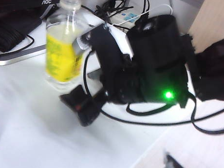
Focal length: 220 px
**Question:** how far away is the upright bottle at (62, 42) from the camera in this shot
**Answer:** about 337 mm

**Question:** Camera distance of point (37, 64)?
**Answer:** about 441 mm

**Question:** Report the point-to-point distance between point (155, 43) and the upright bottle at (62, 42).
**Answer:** about 156 mm

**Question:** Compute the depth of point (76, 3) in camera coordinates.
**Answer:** about 318 mm

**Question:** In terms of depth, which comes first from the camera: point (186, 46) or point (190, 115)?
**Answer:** point (186, 46)

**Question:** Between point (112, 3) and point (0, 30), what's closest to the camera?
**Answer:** point (0, 30)

